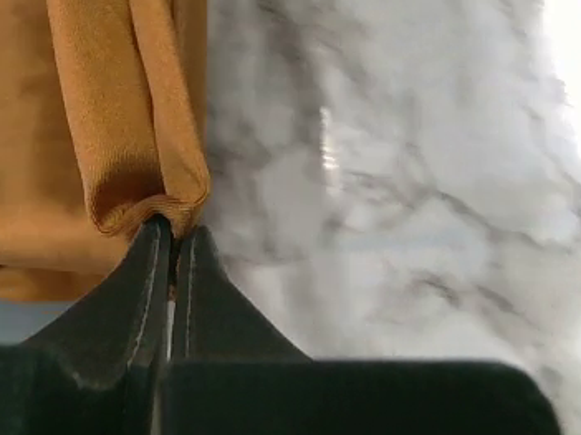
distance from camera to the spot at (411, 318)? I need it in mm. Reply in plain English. The depth is 270 millimeters.
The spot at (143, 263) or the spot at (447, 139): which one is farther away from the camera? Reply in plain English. I'd go with the spot at (447, 139).
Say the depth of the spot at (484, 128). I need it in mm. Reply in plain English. 272 millimeters or so.
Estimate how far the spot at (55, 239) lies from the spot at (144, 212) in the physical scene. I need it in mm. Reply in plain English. roughly 115 millimeters
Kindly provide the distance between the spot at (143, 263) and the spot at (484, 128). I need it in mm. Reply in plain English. Roughly 195 millimeters.
